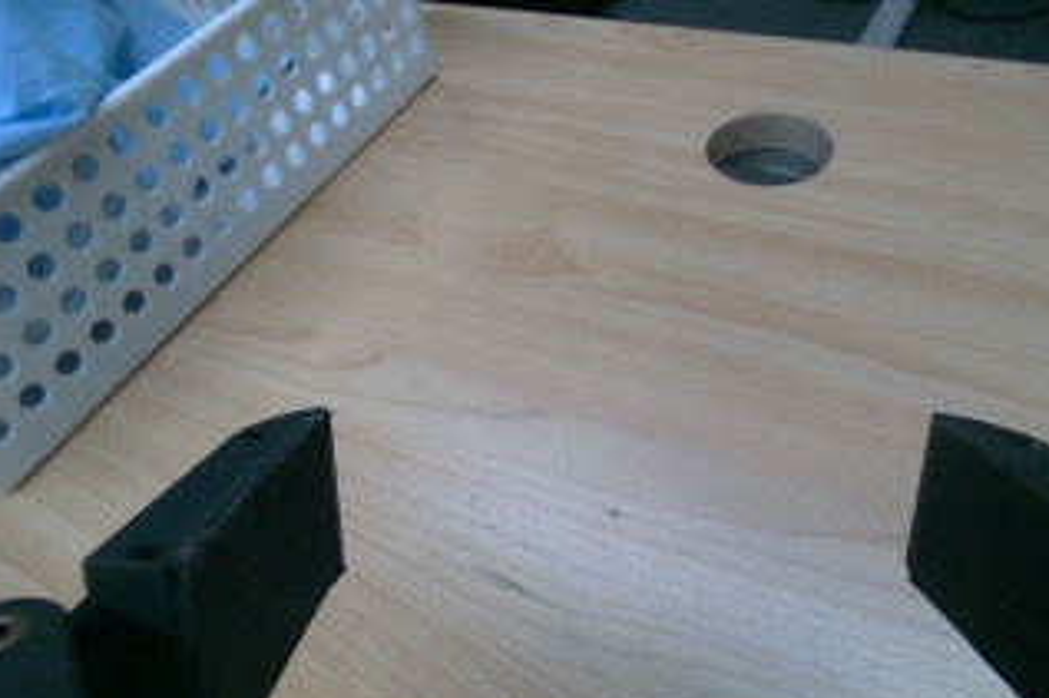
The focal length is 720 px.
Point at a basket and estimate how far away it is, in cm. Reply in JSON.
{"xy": [38, 289], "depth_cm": 22.2}
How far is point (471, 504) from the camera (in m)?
0.213
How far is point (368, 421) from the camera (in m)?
0.236
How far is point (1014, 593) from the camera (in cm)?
7.4
